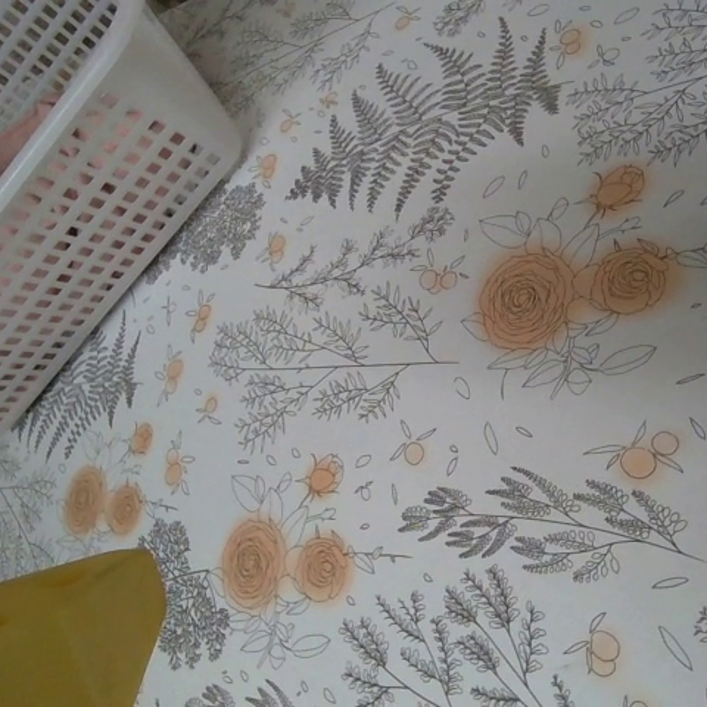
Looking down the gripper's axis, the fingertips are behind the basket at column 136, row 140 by 241 millimeters.
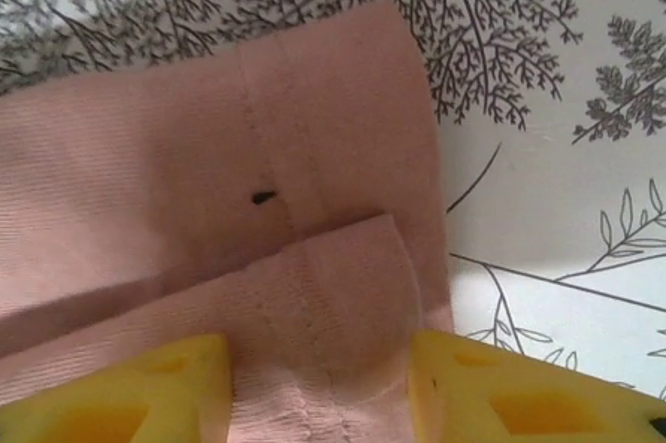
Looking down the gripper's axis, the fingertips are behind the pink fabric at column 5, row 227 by 5 millimeters.
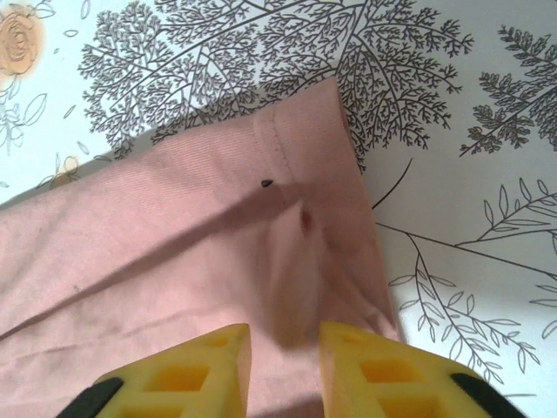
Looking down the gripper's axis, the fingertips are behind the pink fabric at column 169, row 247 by 43 millimeters.
